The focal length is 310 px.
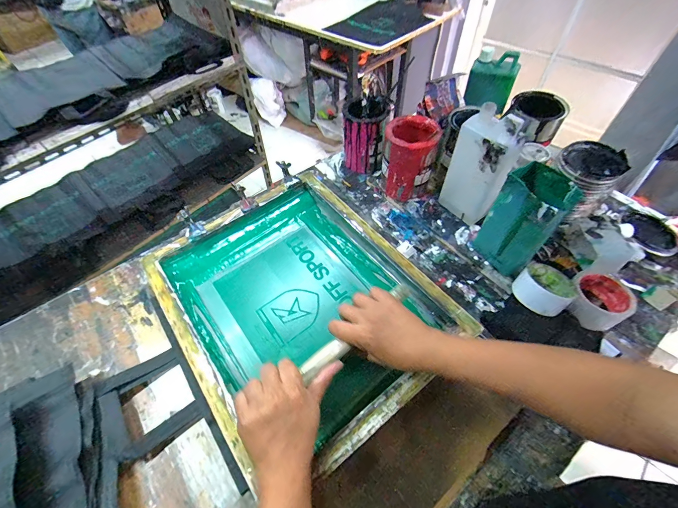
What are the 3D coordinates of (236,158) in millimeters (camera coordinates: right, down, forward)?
(-458, -427, 1384)

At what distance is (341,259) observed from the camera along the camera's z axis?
2.074ft

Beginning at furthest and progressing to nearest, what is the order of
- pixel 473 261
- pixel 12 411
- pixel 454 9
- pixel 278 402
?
1. pixel 454 9
2. pixel 473 261
3. pixel 12 411
4. pixel 278 402

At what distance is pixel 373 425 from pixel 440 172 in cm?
55.3

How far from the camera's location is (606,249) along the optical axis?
0.544m

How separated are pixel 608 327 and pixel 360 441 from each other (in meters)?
0.446

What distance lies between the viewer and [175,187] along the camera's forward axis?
1.299 meters

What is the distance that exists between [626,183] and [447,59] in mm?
1258

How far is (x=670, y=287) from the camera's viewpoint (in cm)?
56.9

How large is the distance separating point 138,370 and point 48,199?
1231 mm

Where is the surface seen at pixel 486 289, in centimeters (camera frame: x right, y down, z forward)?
(27.9, 6.7, 58.7)

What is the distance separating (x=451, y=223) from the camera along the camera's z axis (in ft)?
2.152

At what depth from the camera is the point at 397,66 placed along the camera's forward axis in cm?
184.2

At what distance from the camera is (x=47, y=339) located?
1.849 ft

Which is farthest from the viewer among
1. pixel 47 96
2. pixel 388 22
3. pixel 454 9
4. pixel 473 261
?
pixel 454 9

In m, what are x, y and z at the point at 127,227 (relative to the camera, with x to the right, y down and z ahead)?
(-0.798, -0.101, 1.172)

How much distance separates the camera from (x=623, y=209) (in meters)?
0.688

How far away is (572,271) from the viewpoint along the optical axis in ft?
1.922

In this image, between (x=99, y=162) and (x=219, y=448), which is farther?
(x=99, y=162)

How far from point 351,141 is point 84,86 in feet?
3.386

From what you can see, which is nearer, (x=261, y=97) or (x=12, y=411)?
(x=12, y=411)

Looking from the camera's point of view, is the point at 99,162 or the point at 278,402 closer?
the point at 278,402

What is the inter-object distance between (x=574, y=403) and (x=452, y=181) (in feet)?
1.458
